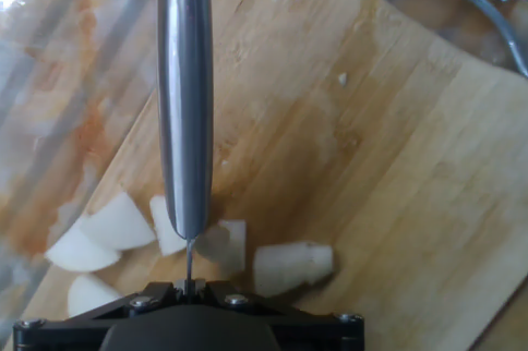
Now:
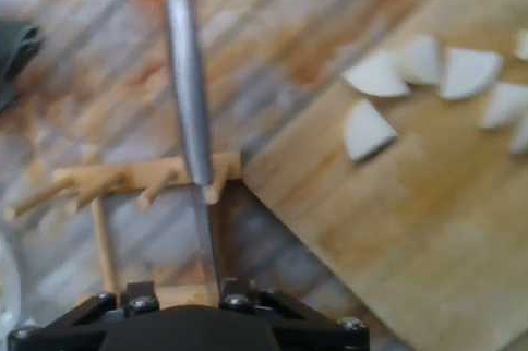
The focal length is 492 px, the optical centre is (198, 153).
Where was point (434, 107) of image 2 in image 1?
[161, 262]
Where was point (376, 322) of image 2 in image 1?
out of view
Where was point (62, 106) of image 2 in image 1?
out of view
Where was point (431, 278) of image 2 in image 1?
out of view
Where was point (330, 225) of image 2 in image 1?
out of view
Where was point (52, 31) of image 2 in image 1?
out of view
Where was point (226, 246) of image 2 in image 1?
out of view
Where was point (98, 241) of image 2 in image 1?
out of view
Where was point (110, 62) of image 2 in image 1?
out of view
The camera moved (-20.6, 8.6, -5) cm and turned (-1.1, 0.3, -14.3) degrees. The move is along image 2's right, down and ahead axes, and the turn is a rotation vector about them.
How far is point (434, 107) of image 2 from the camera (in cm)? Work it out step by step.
Match in image 1: (161, 262)
Lens distortion: small
Without the rotation = (161, 262) rotated by (1.1, -0.3, 14.3) degrees = (134, 240)
Parallax in x = 134 - 434 = -300 px
Pixels from centre = 134 - 198 = -64 px
Depth = (focal length * move right - pixels from centre * move ahead) / parallax = (492 * (-20.6) - (-64) * (-5)) / (-300) = (-10135.2 - 320) / (-300) = -10455.2 / (-300) = 34.9 cm
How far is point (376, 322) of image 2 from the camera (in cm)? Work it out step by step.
Match in image 1: out of view, so can't triangulate
Estimated depth ≈ 40.1 cm
